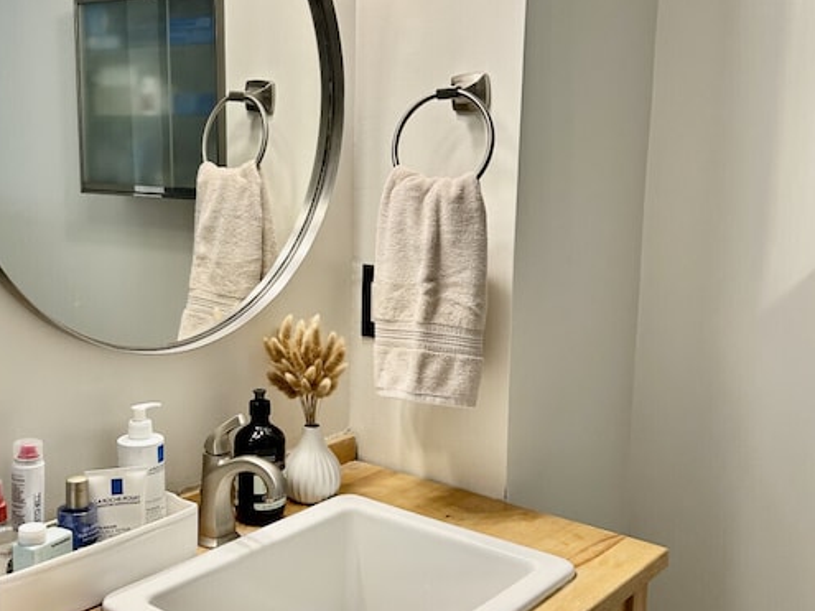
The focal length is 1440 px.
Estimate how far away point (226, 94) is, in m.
1.861
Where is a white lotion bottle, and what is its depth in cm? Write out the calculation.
Pixel: (145, 457)
Edges: (135, 404), (157, 521)
Size in the image = sqrt((157 - 135)**2 + (521 - 404)**2) = 119 px
True size ~ 14.0 cm
Distance from the camera = focal length * true size / size in the image = 1440 * 14.0 / 119 = 169.4 cm
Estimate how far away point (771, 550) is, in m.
2.135
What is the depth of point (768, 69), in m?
2.070
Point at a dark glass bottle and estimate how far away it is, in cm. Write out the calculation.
Pixel: (262, 448)
Edges: (257, 526), (260, 391)
Size in the image = sqrt((260 - 257)**2 + (526 - 391)**2) = 135 px
True size ~ 17.4 cm
Distance from the camera = focal length * true size / size in the image = 1440 * 17.4 / 135 = 185.6 cm
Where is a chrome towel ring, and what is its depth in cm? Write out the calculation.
Pixel: (455, 99)
Edges: (404, 116), (493, 124)
Size in the image = sqrt((493 - 404)**2 + (124 - 116)**2) = 89 px
True size ~ 11.8 cm
Distance from the camera = focal length * true size / size in the image = 1440 * 11.8 / 89 = 190.9 cm
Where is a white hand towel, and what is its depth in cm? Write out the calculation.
Pixel: (430, 289)
Edges: (428, 402), (430, 177)
Size in the image = sqrt((430 - 428)**2 + (402 - 177)**2) = 225 px
True size ~ 29.6 cm
Distance from the camera = focal length * true size / size in the image = 1440 * 29.6 / 225 = 189.4 cm
